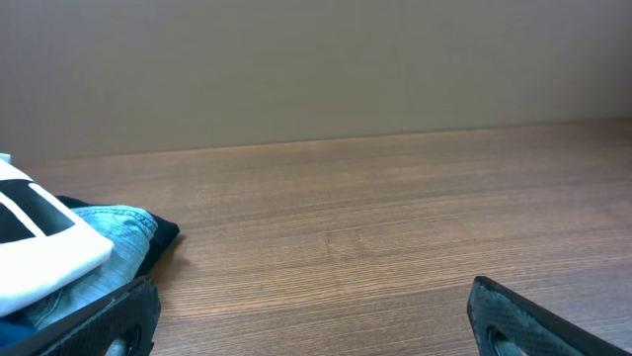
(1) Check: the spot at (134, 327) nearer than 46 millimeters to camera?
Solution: no
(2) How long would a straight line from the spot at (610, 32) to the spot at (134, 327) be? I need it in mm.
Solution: approx. 871 millimeters
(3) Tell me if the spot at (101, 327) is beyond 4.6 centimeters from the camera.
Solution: yes
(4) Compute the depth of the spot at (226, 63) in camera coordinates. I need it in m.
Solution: approx. 0.521 meters
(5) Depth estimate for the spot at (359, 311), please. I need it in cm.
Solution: approx. 29.0 centimeters
